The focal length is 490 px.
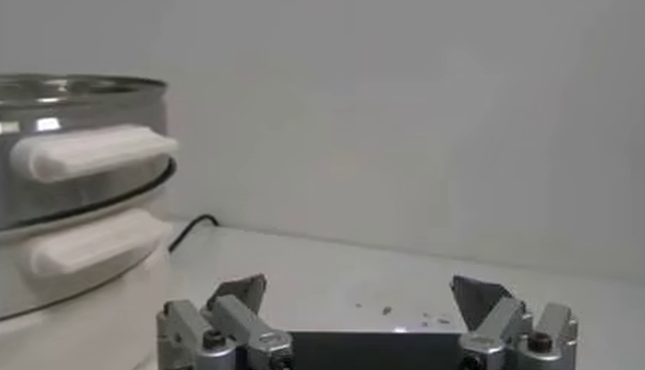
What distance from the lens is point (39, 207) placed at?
29.5 cm

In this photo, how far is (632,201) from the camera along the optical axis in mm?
529

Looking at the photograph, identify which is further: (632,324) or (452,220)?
(452,220)

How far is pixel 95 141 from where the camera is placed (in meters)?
0.293

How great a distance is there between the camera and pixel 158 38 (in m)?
0.679

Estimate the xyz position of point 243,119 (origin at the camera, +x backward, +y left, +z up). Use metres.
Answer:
(-0.665, 0.106, 0.089)

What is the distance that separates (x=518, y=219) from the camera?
0.576m

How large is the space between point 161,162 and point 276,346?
10.90 inches

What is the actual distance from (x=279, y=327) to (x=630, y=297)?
0.376 meters

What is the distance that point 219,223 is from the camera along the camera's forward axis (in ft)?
2.366

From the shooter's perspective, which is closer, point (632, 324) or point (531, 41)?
point (632, 324)

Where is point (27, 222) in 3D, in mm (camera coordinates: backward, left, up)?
(-291, 172, -22)

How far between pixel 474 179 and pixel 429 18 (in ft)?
0.637

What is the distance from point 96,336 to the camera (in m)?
0.349

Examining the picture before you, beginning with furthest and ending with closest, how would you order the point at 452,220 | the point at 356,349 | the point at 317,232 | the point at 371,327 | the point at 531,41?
the point at 317,232
the point at 452,220
the point at 531,41
the point at 371,327
the point at 356,349

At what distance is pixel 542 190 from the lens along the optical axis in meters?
0.558

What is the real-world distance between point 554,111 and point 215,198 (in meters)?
0.460

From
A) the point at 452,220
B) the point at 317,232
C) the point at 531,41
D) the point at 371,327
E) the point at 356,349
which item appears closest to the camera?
the point at 356,349

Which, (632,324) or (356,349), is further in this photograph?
(632,324)

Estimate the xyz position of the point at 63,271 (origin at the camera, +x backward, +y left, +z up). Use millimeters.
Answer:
(-285, 147, -49)

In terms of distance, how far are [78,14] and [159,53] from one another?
149mm

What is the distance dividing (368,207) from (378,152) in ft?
0.247

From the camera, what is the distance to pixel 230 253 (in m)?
0.621
